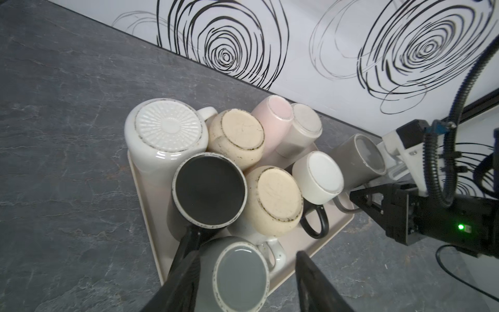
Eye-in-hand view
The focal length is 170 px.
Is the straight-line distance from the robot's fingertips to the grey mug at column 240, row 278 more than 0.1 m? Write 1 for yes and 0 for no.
0
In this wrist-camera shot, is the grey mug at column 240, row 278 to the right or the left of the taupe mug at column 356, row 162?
left
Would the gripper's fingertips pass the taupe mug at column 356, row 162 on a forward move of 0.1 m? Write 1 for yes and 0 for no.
0
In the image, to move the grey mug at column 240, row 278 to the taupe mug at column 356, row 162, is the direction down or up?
up
